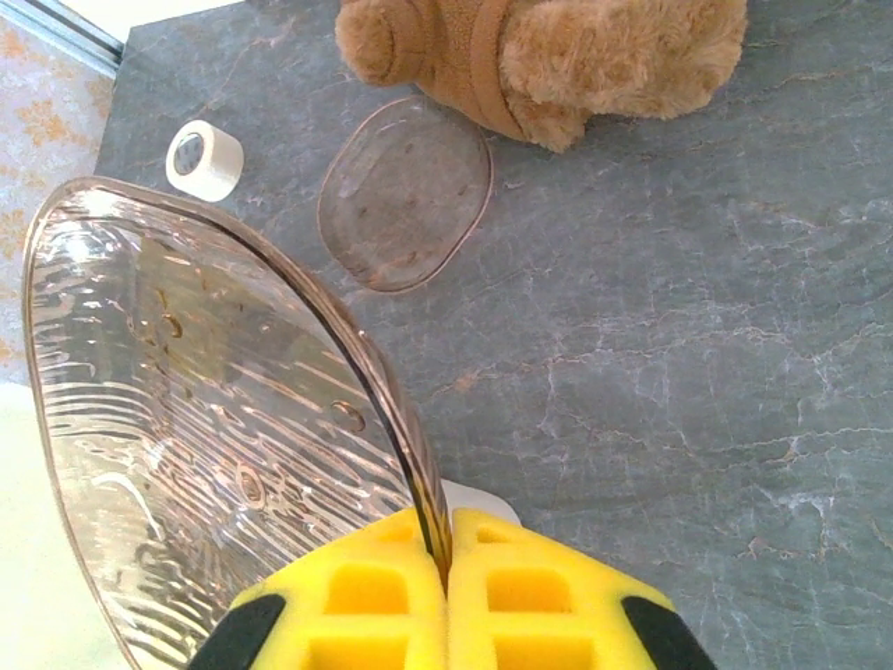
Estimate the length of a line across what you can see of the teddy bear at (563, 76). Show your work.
Real size ~ 19.7 cm
Edge pixels: (356, 76), (730, 76)
Size in pixels = 730 - 356 = 374 px
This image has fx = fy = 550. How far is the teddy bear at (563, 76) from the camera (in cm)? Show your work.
Distance from the camera = focal length * real size / size in pixels = 550 * 19.7 / 374 = 29.0 cm
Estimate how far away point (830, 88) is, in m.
0.301
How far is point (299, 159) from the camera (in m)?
0.488
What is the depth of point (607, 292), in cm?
34.1
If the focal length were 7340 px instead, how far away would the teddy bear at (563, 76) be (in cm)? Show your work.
Distance from the camera = focal length * real size / size in pixels = 7340 * 19.7 / 374 = 386.6 cm
